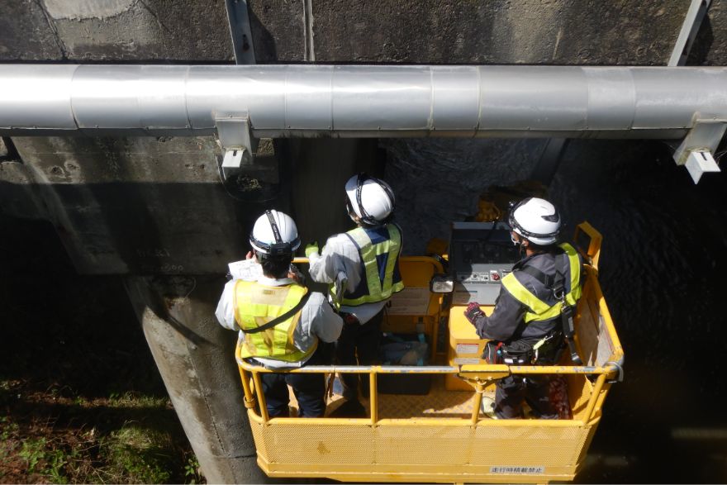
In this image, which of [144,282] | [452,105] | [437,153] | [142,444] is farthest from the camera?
[437,153]

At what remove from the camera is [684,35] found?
4785mm

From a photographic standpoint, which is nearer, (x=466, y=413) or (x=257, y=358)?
(x=257, y=358)

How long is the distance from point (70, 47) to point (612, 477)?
11.3 meters

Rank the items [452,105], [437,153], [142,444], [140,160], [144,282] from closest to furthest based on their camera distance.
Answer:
1. [452,105]
2. [140,160]
3. [144,282]
4. [142,444]
5. [437,153]

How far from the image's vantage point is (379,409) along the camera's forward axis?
5820 mm

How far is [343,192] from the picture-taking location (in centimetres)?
893

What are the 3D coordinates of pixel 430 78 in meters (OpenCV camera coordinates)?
(0.52, -1.29, 4.34)

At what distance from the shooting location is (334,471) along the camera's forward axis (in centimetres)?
521

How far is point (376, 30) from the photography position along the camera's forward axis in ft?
16.0

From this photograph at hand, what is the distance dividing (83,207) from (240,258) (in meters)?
1.71

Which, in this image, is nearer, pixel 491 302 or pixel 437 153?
pixel 491 302

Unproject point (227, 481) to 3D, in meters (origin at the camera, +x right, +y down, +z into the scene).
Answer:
(-2.20, 3.87, 8.99)

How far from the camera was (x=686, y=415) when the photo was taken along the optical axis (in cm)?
1090

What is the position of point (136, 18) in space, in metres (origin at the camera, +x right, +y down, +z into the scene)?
(-1.96, -1.93, 4.79)

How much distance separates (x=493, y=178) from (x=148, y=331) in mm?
10880

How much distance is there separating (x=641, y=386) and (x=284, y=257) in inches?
389

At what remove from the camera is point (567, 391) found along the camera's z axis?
18.3 feet

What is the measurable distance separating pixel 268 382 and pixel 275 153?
7.10 feet

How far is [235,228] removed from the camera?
5.92 meters

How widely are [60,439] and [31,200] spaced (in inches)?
277

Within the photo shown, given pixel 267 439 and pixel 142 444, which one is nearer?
pixel 267 439

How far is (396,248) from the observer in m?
4.76
